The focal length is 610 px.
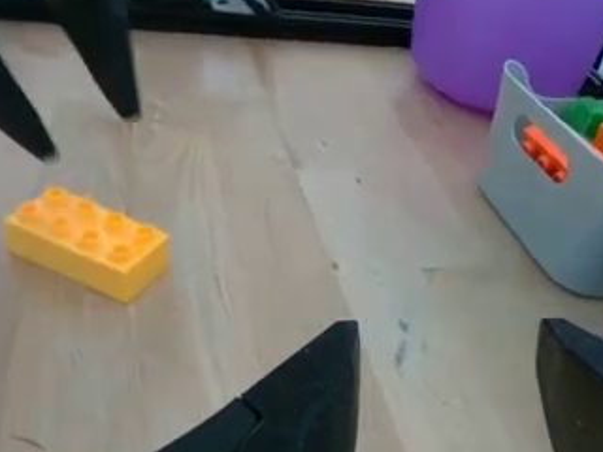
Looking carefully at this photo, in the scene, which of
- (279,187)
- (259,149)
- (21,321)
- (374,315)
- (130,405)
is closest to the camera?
(130,405)

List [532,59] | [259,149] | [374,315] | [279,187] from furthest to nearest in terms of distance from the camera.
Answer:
[532,59]
[259,149]
[279,187]
[374,315]

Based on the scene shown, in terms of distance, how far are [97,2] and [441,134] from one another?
0.27 meters

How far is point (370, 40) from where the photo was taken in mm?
567

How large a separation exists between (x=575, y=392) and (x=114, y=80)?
0.730ft

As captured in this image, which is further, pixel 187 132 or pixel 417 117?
pixel 417 117

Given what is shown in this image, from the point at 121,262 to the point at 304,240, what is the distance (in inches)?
3.84

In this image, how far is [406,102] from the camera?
19.04 inches

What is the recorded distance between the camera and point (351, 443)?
9.4 cm

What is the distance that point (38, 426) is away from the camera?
0.752 feet

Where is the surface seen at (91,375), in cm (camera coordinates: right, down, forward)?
(-8.0, 5.8, 24.9)

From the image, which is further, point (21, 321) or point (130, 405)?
point (21, 321)

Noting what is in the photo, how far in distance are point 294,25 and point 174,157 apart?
225 millimetres

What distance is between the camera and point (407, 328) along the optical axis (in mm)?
286

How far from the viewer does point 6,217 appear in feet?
0.94

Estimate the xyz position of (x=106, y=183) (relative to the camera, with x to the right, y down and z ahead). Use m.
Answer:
(-0.104, -0.023, 0.350)

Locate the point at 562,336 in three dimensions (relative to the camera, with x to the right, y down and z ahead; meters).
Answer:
(0.041, 0.017, 0.090)

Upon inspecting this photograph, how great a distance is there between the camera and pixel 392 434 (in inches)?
9.38

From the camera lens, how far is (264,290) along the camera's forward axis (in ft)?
0.97

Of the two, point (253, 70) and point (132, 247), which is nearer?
point (132, 247)

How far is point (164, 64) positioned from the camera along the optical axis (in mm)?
479

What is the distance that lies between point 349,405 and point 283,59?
1.506ft

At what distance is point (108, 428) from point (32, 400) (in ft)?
0.10
